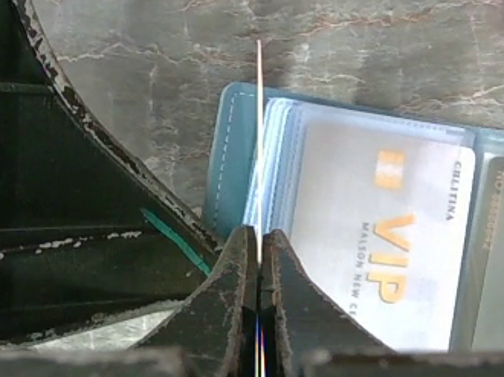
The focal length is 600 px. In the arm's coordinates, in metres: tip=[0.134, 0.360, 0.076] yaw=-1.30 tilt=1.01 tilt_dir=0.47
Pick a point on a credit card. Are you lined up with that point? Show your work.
Credit card: at (378, 234)
Where the gripper would land, going straight down: (299, 241)
Error right in the picture ≈ 0.023 m
Error up in the picture ≈ 0.002 m
Picture right, in the arm's axes = (cos(yaw), sin(yaw)) = (cos(-1.30), sin(-1.30)) = (0.267, -0.964)
Picture up, in the arm's axes = (-sin(yaw), cos(yaw)) = (0.964, 0.267)
Move = error right × picture right + error up × picture up = 0.023 × (0.267, -0.964) + 0.002 × (0.964, 0.267) = (0.008, -0.022) m
Target = tip + move = (0.134, 0.360) + (0.008, -0.022) = (0.142, 0.338) m
Length of the move = √(0.008² + (-0.022)²) = 0.023 m
Lined up (within 0.02 m)? 0.023 ≥ 0.02, so no
